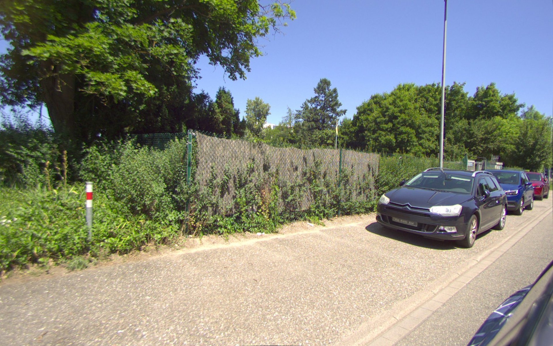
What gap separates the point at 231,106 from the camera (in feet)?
26.9

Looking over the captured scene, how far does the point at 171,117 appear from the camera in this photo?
8193 millimetres

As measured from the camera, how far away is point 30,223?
371cm

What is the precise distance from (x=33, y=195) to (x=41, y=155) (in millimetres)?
1873

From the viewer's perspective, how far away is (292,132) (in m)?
71.7

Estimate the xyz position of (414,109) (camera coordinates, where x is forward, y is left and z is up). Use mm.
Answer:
(37339, -18549, 7480)

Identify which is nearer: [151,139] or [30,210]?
[30,210]

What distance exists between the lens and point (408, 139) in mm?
38622

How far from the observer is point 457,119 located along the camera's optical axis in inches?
1567

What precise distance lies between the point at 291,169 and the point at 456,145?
34821 millimetres

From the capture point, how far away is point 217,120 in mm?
8101

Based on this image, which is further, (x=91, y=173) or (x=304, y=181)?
(x=304, y=181)

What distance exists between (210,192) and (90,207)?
1830 millimetres

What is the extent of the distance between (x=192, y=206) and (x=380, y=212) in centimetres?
398

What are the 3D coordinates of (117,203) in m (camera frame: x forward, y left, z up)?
(4.49, 2.44, -0.51)

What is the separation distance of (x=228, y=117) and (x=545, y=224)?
32.2 feet

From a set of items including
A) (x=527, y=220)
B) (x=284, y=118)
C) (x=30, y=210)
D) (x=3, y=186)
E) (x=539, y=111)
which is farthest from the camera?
(x=284, y=118)

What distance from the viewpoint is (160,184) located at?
18.0ft

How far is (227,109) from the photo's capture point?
8.20 metres

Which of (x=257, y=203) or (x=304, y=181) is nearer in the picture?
(x=257, y=203)

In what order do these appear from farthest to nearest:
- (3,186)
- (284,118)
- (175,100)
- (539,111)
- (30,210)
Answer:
(284,118) → (539,111) → (175,100) → (3,186) → (30,210)

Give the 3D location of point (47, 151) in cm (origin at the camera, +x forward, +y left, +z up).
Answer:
(576, 454, 36)

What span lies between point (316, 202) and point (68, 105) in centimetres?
803
